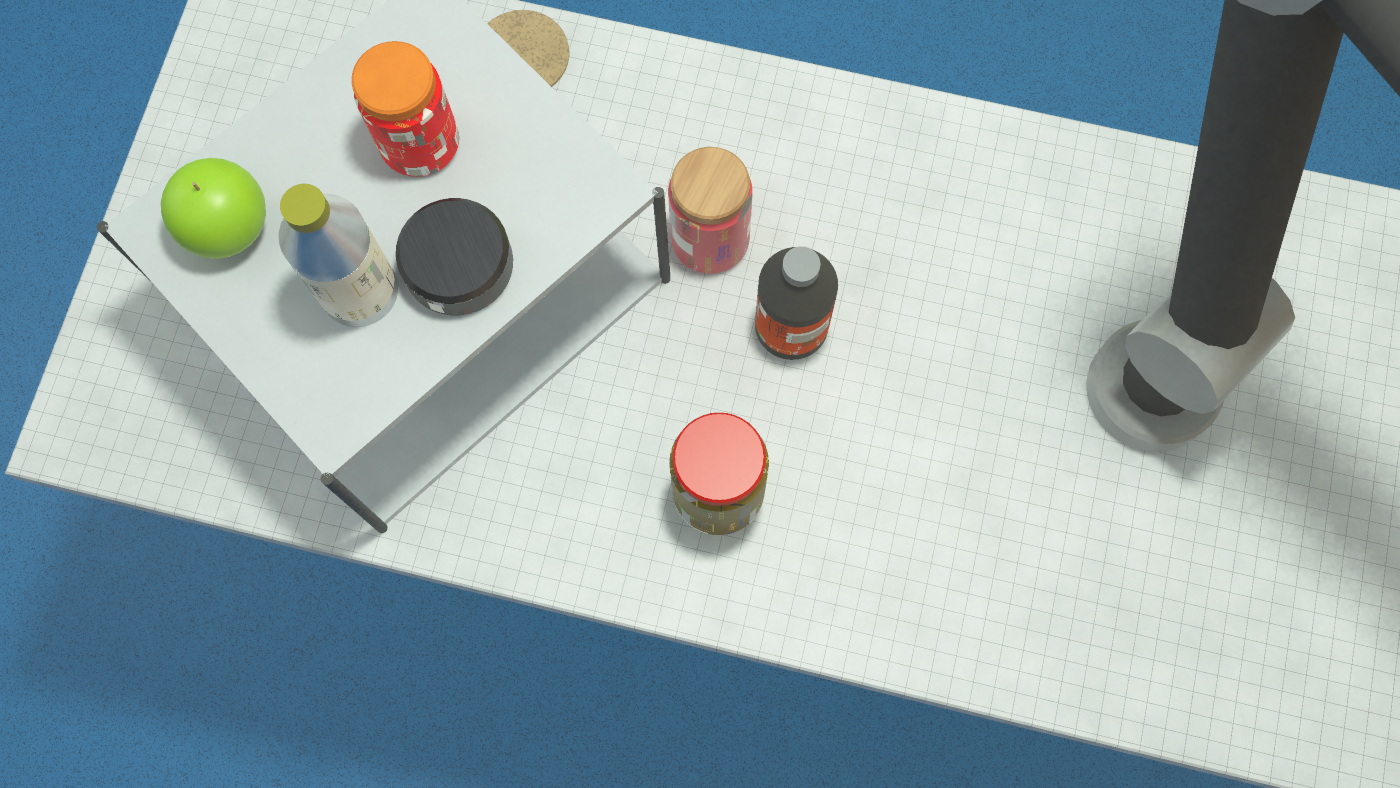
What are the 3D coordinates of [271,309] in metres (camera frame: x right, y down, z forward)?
(-0.328, -0.065, 1.122)

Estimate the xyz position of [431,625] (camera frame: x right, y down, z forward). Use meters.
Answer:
(-0.374, 0.322, 2.044)

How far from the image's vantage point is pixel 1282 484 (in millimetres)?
1272

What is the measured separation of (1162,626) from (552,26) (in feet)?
2.553

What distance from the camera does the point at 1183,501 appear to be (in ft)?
4.163

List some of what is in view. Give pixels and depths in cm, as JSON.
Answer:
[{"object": "jar", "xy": [405, 108], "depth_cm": 105.0}]

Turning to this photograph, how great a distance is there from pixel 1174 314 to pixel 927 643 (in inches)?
13.54

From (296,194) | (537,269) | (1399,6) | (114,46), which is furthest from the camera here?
(114,46)

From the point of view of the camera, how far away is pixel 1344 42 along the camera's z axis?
2287mm

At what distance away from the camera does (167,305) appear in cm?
132.6

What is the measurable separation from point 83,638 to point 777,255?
1319 mm

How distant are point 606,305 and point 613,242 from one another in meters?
0.061

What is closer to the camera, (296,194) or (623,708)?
(296,194)

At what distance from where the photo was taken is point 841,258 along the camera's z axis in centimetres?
133.4

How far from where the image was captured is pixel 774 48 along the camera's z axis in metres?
2.291

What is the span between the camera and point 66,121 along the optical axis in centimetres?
226.5

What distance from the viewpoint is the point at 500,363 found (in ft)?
4.257
